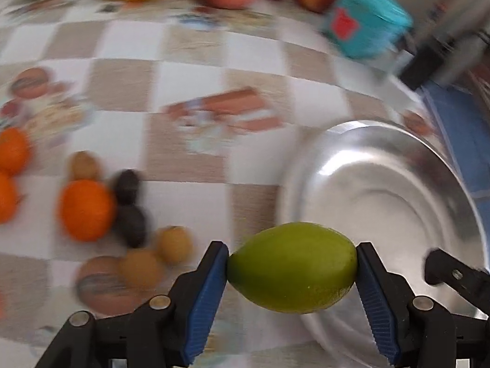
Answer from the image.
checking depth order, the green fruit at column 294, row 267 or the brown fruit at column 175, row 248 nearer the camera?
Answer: green fruit
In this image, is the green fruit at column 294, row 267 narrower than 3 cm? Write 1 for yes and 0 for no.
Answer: 0
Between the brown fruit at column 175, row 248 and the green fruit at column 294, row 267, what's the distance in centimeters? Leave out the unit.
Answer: 9.5
